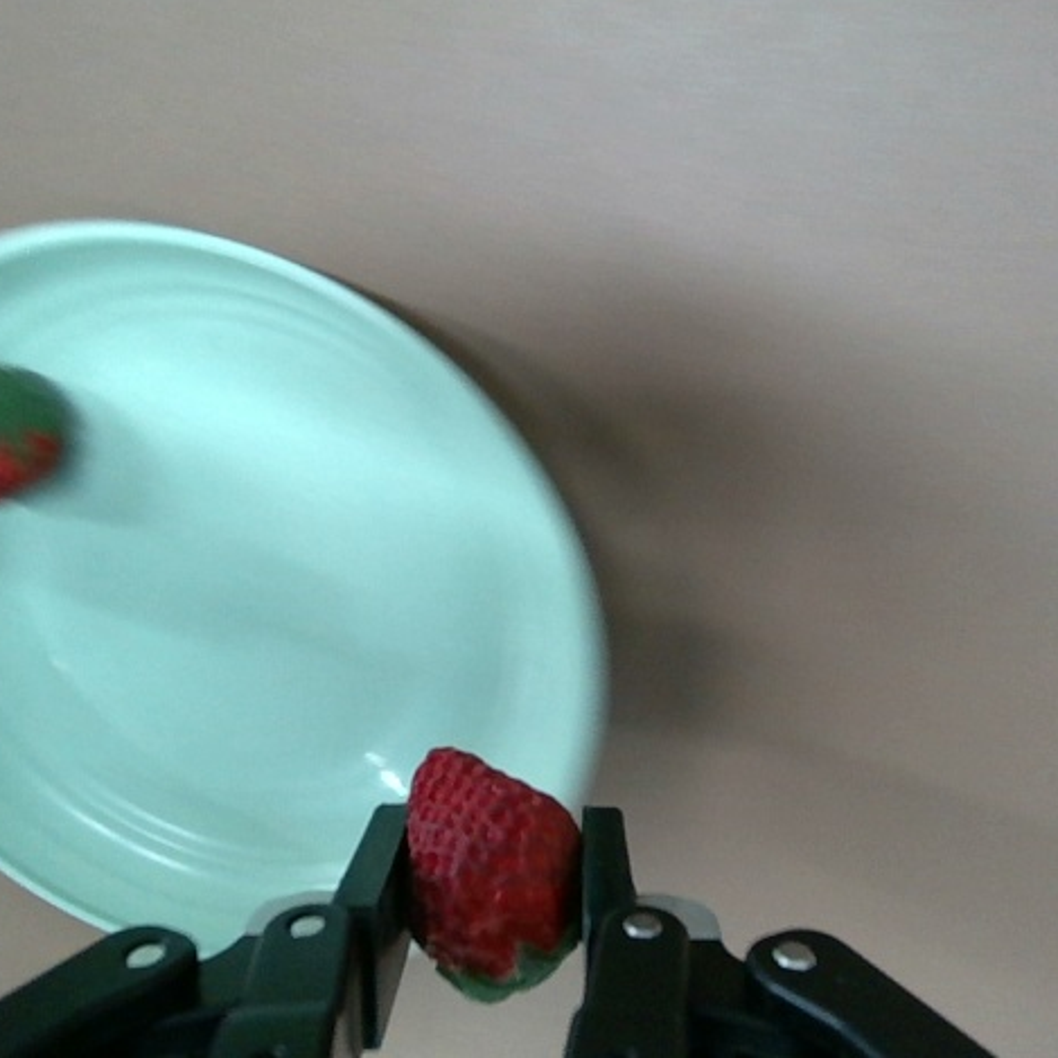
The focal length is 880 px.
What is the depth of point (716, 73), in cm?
17.7
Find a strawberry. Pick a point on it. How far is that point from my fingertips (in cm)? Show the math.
Where the fingertips would meet: pixel (495, 857), depth ≈ 16.4 cm
Strawberry: pixel (490, 842), depth ≈ 13.4 cm
Ahead = object depth - fingertip depth = 13.4 - 16.4 = -3.0 cm
Right of the fingertips ≈ 0.1 cm
Down from the fingertips ≈ -1.4 cm
Distance = √(ahead² + right² + down²) = √((-3.0)² + 0.1² + (-1.4)²) = 3.3 cm
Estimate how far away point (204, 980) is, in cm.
11.2
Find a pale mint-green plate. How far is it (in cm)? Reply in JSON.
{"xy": [154, 675], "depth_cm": 24.5}
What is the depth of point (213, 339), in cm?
20.6
